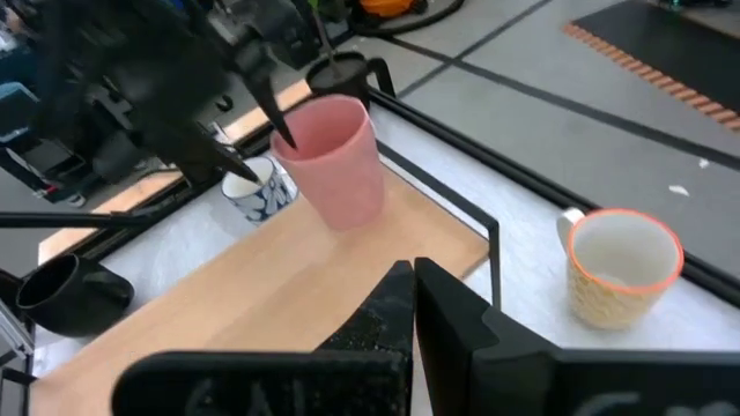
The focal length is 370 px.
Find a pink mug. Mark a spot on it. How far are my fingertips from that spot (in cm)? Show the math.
Where the fingertips would meet: pixel (407, 273), depth ≈ 10.9 cm
Pink mug: pixel (335, 156), depth ≈ 29.4 cm
Forward = object depth − fingertip depth = 29.4 − 10.9 = 18.5 cm
Right of the fingertips ≈ -3.9 cm
Down from the fingertips ≈ -6.0 cm
Straight-line distance = √(forward² + right² + down²) = √(18.5² + (-3.9)² + (-6.0)²) = 19.8 cm
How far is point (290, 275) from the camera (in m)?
0.348
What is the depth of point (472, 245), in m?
0.315
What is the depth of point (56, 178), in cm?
236.8
